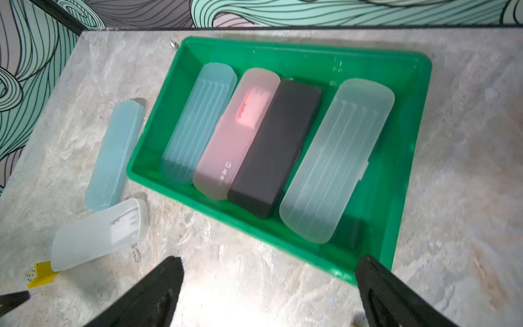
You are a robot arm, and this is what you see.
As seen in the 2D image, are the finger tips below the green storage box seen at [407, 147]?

yes

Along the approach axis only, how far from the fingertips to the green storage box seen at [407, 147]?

~11.6 cm

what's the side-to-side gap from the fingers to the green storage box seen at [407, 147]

right: 14.7 cm

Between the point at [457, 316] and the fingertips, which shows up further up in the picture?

the fingertips

